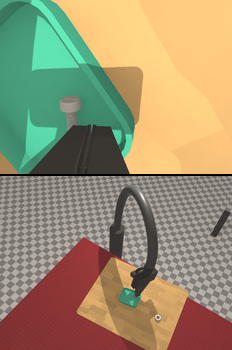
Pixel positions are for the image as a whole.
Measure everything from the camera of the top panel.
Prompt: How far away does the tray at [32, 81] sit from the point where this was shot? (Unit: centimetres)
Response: 11.0

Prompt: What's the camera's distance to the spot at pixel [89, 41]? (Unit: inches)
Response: 3.9

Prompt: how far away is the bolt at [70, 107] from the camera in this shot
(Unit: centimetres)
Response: 9.9

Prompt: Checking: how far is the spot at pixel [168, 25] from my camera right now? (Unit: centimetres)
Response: 9.0

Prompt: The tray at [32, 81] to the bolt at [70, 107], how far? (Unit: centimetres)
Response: 3.2

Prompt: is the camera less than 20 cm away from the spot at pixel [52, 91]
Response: yep

